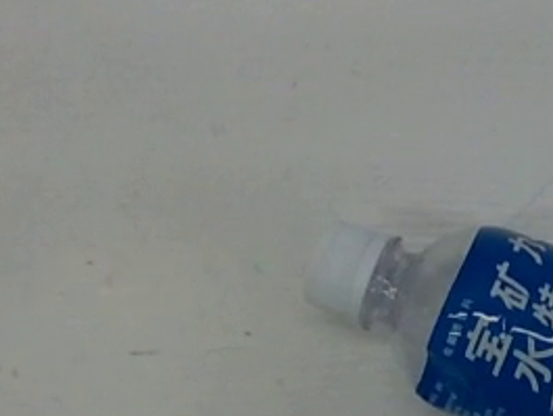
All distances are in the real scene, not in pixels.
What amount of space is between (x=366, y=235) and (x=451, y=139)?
0.216ft

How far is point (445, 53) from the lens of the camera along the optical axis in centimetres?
31.3

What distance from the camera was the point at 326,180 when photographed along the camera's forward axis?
31.2 cm

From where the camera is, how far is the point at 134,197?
32.6cm

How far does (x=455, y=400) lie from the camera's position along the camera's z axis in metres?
0.24

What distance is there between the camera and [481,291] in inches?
9.16

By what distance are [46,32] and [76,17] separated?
0.041 ft

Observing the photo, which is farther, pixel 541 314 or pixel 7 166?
pixel 7 166

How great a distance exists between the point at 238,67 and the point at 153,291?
0.294ft

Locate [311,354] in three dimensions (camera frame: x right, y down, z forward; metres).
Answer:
(0.013, 0.053, 0.300)

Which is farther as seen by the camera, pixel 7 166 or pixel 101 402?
pixel 7 166

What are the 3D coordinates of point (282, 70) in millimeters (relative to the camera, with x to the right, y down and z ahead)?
(4, -51, 324)

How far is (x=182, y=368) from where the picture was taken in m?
0.31

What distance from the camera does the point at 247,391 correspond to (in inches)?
11.89

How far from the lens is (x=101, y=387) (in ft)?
1.03

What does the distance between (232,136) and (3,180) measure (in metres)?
0.09

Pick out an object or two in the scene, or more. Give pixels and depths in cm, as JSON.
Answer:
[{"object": "blue-label bottle", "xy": [547, 348], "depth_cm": 22.4}]

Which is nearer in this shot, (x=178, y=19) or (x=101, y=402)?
(x=101, y=402)
